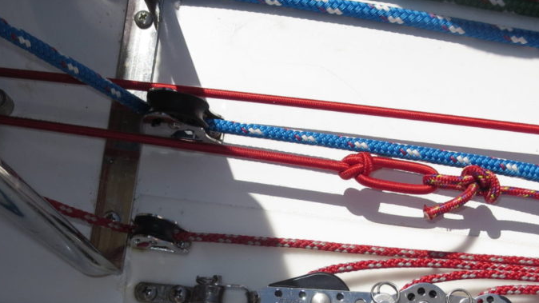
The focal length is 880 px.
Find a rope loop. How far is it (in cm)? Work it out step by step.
Position in the image: (377, 163)
Endpoints: (343, 161), (433, 187)
Span in pixels = sqrt((433 - 343)^2 + (187 - 161)^2) = 94 px
Actual span ≈ 4.2 cm
Distance from the camera = focal length * actual span / span in pixels = 880 * 4.2 / 94 = 39.3 cm
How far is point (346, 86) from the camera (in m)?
0.43
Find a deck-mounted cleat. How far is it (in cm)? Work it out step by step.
Position in the image: (181, 114)
Endpoints: (146, 100), (221, 134)
Span in pixels = sqrt((221 - 146)^2 + (134 - 100)^2) = 82 px
Actual span ≈ 3.6 cm
Distance from the camera = focal length * actual span / span in pixels = 880 * 3.6 / 82 = 38.6 cm
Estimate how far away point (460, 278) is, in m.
0.40
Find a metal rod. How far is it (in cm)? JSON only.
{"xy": [4, 188], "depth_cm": 31.3}
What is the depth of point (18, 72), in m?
0.41
